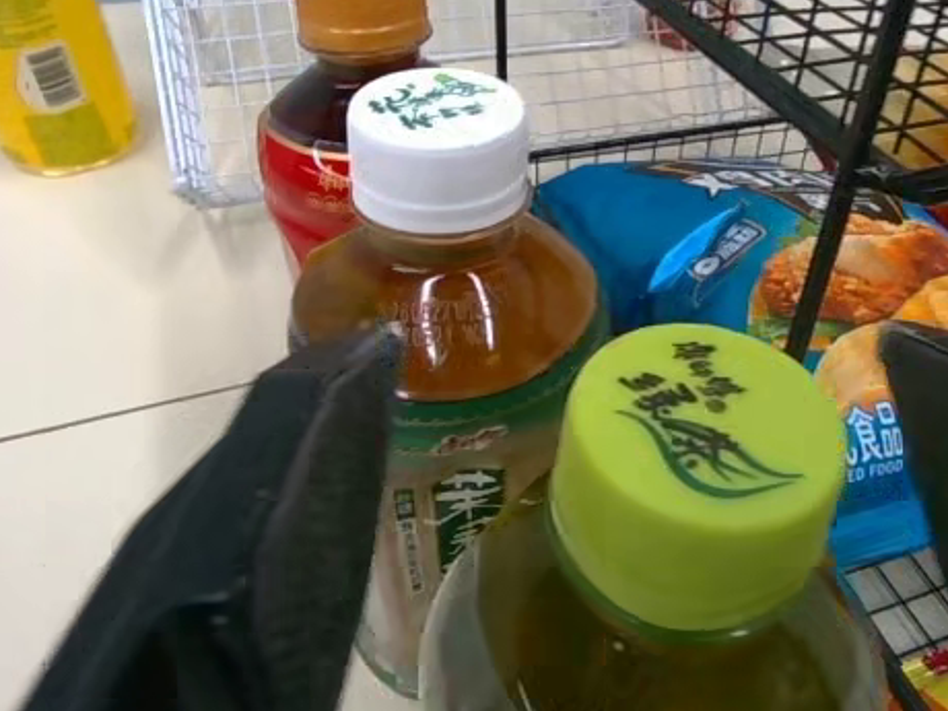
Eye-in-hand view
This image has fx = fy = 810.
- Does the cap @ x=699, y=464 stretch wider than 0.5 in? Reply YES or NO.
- YES
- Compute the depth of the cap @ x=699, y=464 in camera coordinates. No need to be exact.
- 8 cm
